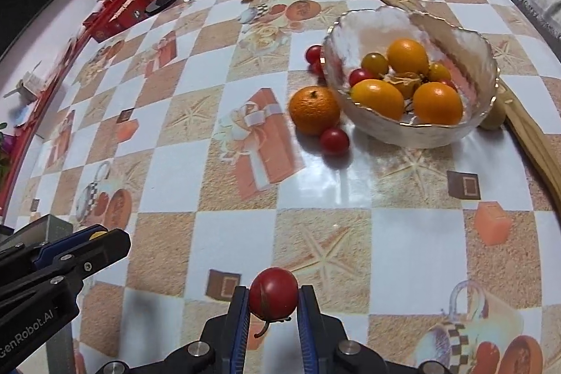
Query: the move from the orange @ x=313, y=106 to the red cherry tomato @ x=333, y=140 in camera left/right, up/down, forward/back?
A. 0.5 inches to the right / 0.9 inches down / 0.1 inches forward
B. 0.5 inches to the right / 0.9 inches up / 0.1 inches forward
Result: A. 0.5 inches to the right / 0.9 inches down / 0.1 inches forward
Query: Does the red cherry tomato @ x=333, y=140 measure more than 1.4 inches in width?
A. Yes
B. No
Result: B. No
